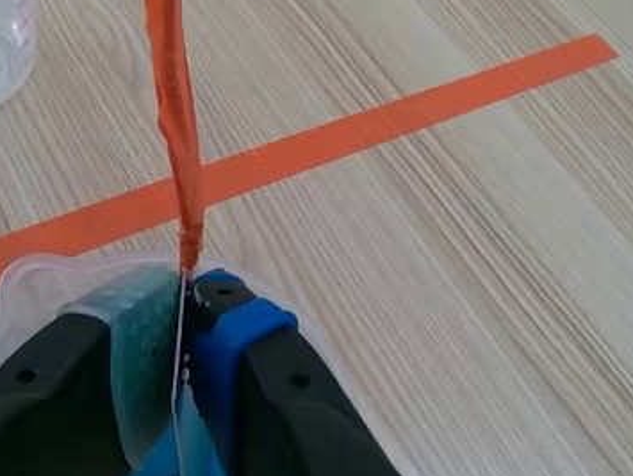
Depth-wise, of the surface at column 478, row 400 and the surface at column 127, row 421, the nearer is the surface at column 127, row 421.
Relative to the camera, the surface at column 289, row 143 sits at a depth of 32.0 centimetres.
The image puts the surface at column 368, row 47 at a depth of 36.5 centimetres.
